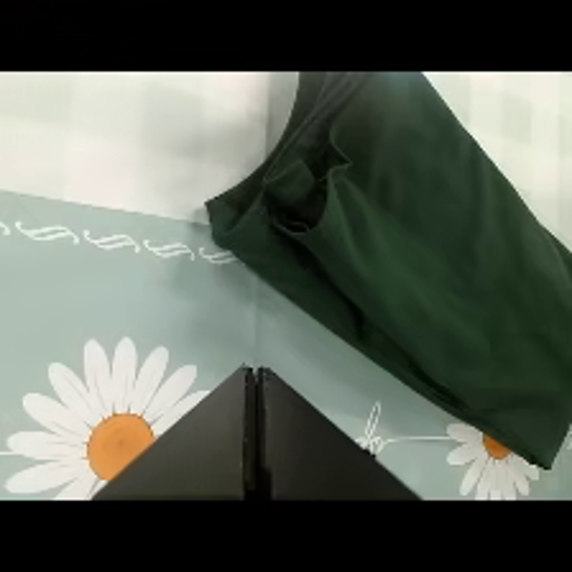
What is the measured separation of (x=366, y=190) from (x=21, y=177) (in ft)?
0.710

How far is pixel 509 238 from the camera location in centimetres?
46.0

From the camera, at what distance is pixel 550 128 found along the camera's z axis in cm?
54.6

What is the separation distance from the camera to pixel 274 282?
0.387 m

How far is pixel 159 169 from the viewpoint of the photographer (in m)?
0.356

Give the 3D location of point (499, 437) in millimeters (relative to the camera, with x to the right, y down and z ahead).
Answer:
(181, 111, 478)

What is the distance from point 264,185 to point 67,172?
0.381 feet

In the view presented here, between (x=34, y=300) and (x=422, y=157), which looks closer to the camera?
(x=34, y=300)

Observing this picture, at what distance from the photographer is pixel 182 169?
1.191 ft

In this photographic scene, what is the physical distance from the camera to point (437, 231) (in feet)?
1.442

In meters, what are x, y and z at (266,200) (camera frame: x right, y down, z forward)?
(0.000, -0.059, 0.380)

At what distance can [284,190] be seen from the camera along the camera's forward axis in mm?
380

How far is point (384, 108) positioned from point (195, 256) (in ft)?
0.562

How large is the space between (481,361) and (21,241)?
32.3 cm

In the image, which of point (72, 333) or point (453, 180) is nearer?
point (72, 333)

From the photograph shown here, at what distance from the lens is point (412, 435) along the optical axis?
44.4cm

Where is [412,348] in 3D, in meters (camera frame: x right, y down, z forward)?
(0.100, 0.036, 0.421)

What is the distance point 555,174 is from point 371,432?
0.300 m

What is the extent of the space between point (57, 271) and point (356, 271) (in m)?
0.179

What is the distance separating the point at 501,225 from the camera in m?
0.458
